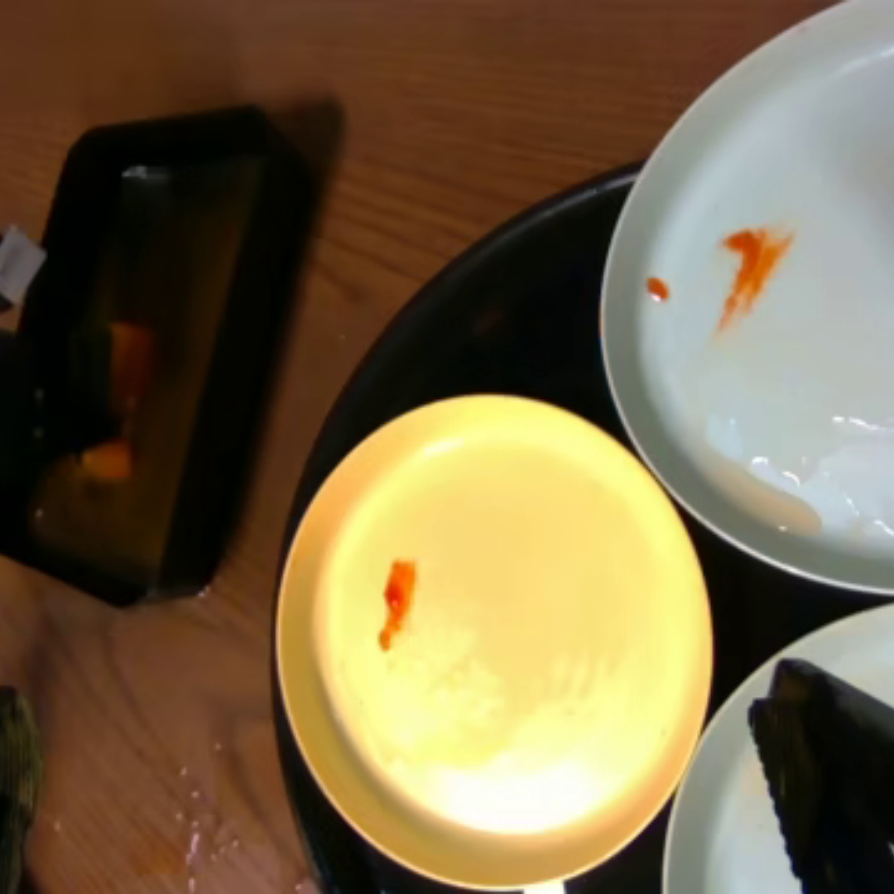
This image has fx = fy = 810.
| required lateral move for the yellow plate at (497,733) | Right |
| required lateral move for the round black tray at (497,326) | Right |
